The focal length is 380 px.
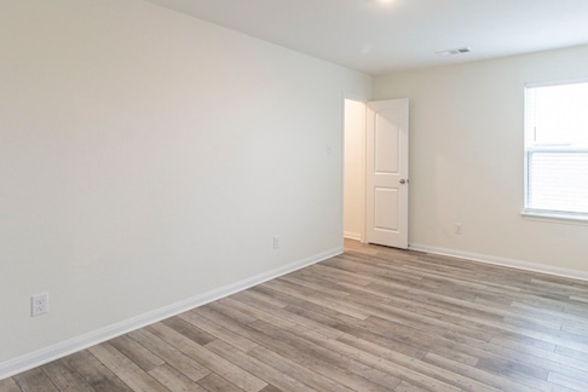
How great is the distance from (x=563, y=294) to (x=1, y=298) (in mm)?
4425

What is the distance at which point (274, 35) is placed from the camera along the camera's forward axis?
11.9 feet

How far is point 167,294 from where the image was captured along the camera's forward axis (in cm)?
321

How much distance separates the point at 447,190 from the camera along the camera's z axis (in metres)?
4.88

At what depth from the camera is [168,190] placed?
3125 mm

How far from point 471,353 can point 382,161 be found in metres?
3.21

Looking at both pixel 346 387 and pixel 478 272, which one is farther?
pixel 478 272

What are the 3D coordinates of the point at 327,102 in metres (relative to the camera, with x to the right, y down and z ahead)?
(0.42, -1.17, 4.66)

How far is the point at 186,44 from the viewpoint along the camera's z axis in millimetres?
3133

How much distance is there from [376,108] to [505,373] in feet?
12.4

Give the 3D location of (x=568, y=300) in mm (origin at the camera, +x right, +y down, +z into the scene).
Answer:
(2471, 938, 3406)

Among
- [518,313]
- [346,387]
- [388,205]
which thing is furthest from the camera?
[388,205]

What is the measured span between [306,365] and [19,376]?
1.70 meters

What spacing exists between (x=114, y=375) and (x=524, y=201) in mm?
4306

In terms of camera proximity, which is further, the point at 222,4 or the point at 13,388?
the point at 222,4

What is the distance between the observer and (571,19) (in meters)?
3.03

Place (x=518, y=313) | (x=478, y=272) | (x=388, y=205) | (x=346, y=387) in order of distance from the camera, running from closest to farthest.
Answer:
(x=346, y=387)
(x=518, y=313)
(x=478, y=272)
(x=388, y=205)

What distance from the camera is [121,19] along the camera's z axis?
2729 mm

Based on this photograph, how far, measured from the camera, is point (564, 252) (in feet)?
13.3

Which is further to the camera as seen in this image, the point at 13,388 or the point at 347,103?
the point at 347,103

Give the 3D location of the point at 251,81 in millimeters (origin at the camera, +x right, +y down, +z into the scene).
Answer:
(-421, -1133, 3719)

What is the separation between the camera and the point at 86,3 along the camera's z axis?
255 centimetres

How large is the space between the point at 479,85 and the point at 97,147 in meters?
4.18
